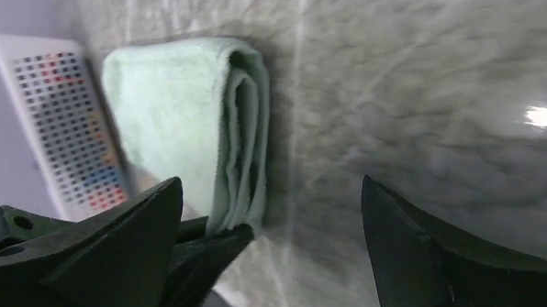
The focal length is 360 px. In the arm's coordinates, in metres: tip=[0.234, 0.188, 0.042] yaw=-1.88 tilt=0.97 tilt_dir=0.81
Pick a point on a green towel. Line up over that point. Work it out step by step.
Green towel: at (189, 102)
Where the gripper would land: (328, 161)
Offset right in the picture ≈ -0.121 m
Offset up in the picture ≈ -0.007 m (measured in the arm's xy plane; from this camera angle, the point appears above the landing spot)
Picture right, in the arm's axes = (cos(yaw), sin(yaw)) = (cos(-1.88), sin(-1.88)) = (-0.304, -0.953)
Picture up, in the arm's axes = (-sin(yaw), cos(yaw)) = (0.953, -0.304)
Move = offset right × picture right + offset up × picture up = -0.121 × (-0.304, -0.953) + (-0.007) × (0.953, -0.304) = (0.030, 0.117) m
New position = tip + move = (0.234, 0.188) + (0.030, 0.117) = (0.264, 0.305) m
Distance to move = √(0.030² + 0.117²) = 0.121 m
Lined up already (within 0.02 m)? 0.121 ≥ 0.02, so no
